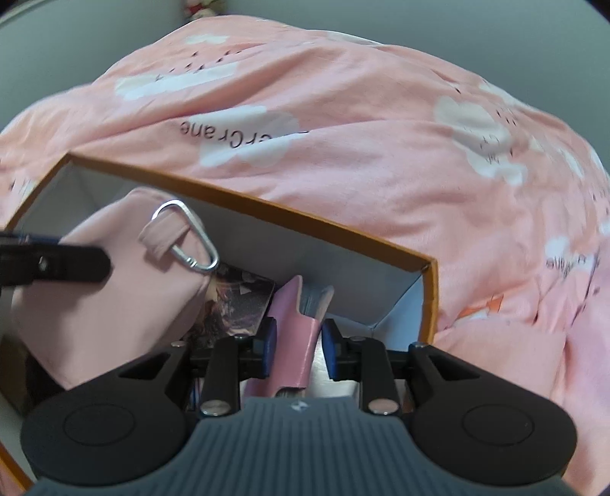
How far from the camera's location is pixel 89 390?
5.2cm

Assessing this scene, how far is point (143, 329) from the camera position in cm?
11.8

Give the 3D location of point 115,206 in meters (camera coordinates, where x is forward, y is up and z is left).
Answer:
(0.124, 0.026, 0.095)

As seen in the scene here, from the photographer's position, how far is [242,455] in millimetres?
40

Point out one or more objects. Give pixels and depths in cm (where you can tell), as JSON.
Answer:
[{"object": "printed card", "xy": [236, 305], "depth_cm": 21.6}, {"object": "pink clip-like holder", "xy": [294, 324]}]

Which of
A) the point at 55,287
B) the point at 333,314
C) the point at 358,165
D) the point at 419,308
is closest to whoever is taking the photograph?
the point at 55,287

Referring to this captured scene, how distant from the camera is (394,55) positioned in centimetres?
33.7

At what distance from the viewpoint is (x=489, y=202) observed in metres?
0.32

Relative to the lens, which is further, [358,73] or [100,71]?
[100,71]

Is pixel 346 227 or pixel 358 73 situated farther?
pixel 358 73

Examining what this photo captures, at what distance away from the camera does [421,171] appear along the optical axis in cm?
27.7

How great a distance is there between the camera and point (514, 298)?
25.5cm

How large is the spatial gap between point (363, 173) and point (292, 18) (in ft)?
5.79

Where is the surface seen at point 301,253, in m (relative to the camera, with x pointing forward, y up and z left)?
(0.181, 0.003, -0.001)

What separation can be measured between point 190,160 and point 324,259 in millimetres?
246

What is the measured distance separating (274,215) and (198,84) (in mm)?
305

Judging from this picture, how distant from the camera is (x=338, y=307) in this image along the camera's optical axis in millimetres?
223

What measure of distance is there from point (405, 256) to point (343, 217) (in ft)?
0.42
